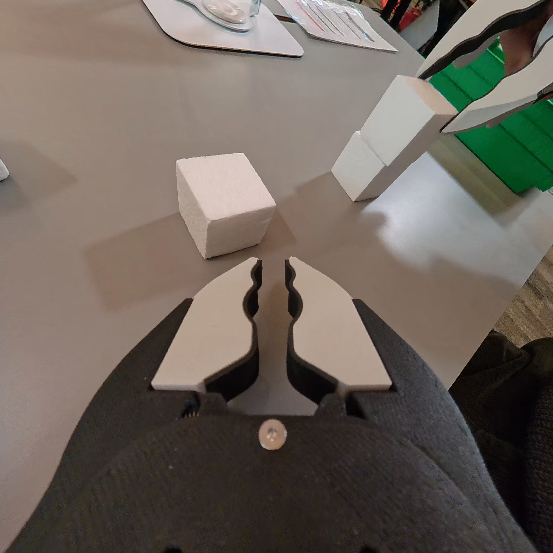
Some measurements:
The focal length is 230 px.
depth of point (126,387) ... 0.06 m
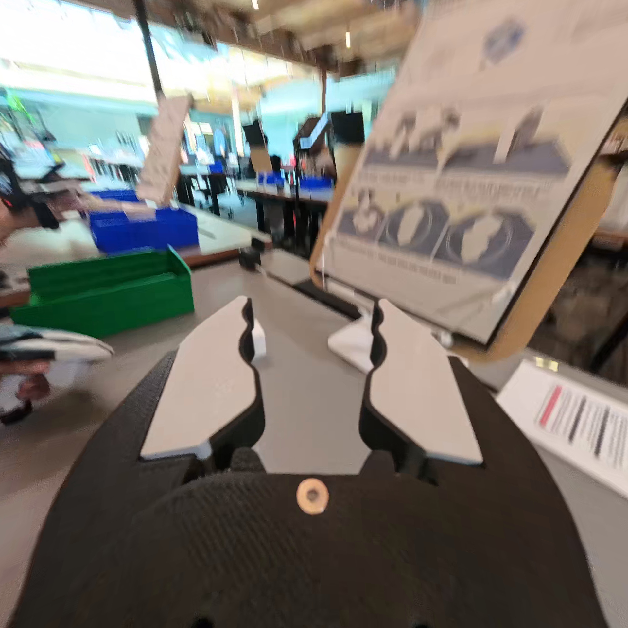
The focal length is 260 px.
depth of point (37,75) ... 4.12 m
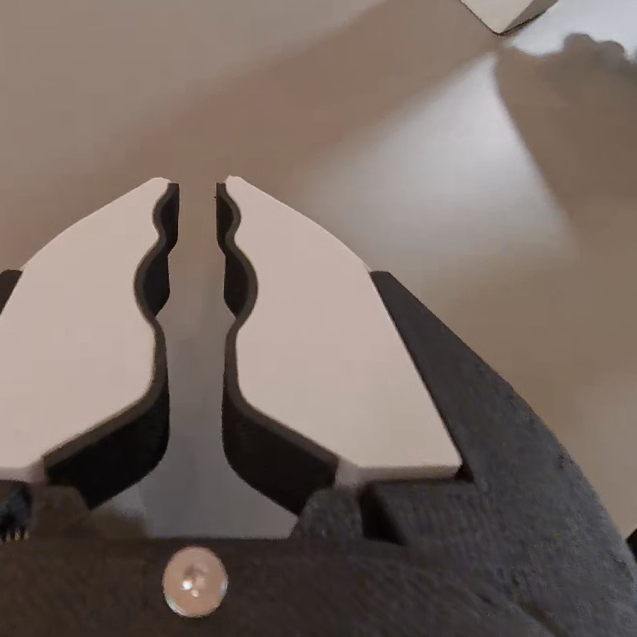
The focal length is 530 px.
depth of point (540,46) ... 0.28 m
